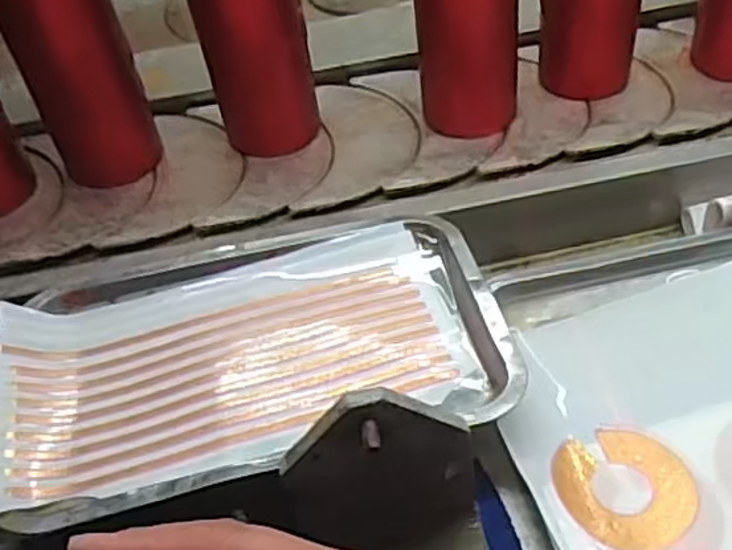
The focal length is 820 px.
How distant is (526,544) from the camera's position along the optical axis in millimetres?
455

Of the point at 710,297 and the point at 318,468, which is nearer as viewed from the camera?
the point at 318,468

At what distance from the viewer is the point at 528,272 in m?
0.599

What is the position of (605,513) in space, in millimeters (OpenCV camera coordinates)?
(136, 136, 454)

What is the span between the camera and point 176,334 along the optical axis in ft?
1.777

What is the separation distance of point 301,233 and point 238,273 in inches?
2.20

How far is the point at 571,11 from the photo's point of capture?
0.684 m

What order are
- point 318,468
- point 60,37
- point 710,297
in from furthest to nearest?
point 60,37, point 710,297, point 318,468

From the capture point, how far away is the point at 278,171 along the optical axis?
2.301 feet

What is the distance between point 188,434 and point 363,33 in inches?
20.21

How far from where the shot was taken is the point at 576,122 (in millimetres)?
701

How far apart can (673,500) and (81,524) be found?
0.324 m

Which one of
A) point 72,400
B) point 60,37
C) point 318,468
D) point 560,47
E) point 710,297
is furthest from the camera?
point 560,47

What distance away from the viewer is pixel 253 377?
1.661 feet

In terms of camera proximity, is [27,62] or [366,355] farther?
[27,62]

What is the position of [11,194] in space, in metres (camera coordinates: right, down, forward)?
(-0.289, -0.065, 0.698)

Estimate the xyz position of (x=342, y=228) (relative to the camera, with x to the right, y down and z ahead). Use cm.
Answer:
(-1.7, -3.3, 61.0)

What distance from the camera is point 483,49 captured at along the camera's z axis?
2.177ft

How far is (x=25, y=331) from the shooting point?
1.773ft

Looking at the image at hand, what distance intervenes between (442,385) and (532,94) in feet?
1.175

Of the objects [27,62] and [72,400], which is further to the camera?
[27,62]

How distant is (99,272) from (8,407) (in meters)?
0.136

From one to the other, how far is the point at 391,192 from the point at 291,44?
0.146 meters
